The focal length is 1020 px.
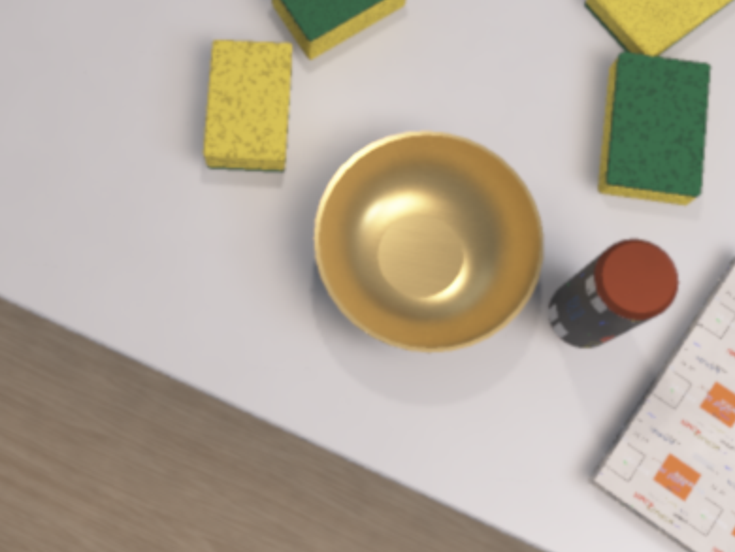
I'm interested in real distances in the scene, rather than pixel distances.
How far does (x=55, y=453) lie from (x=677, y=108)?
1175 millimetres

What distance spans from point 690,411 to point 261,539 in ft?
3.246

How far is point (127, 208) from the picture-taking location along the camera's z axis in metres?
0.788

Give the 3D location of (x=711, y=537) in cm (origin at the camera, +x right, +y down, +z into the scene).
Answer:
(23.9, 18.3, 74.3)

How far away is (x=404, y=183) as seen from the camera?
792 mm

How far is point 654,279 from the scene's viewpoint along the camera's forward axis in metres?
0.662

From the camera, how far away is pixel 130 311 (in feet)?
2.530

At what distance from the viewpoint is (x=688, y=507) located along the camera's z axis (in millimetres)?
746

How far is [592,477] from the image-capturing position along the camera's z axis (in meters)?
0.764

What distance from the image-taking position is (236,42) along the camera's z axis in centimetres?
78.7

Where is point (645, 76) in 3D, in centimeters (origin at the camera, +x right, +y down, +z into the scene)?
(21.1, -15.4, 80.6)

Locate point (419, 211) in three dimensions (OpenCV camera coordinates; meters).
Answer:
(0.039, -0.050, 0.797)

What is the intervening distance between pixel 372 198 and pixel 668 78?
0.802 feet

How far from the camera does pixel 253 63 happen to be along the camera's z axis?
784mm

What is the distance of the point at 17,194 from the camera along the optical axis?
2.576 ft
